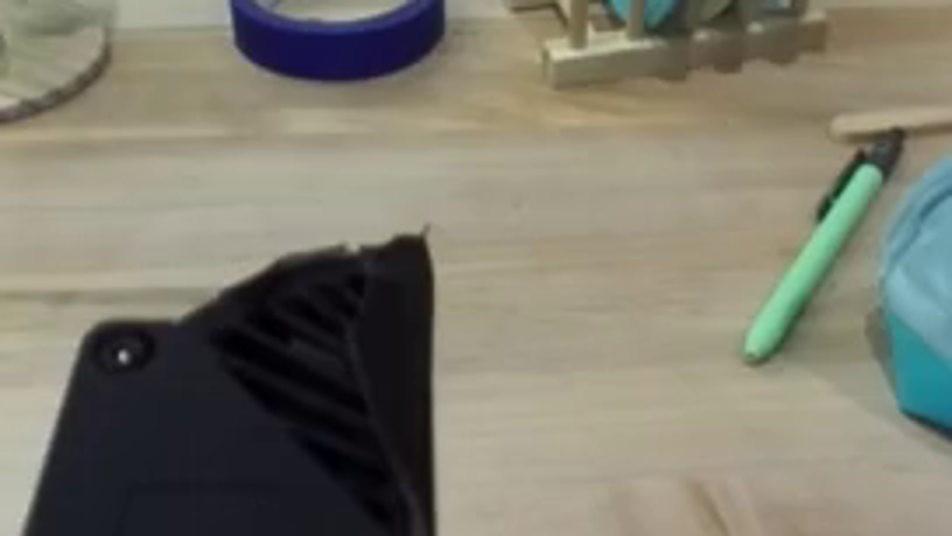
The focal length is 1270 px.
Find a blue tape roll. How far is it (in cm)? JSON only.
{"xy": [302, 50], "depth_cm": 54.2}
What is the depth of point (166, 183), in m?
0.492
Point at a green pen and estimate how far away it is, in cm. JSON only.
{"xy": [873, 162], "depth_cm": 48.0}
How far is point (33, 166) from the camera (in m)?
0.502
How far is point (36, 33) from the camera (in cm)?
57.0
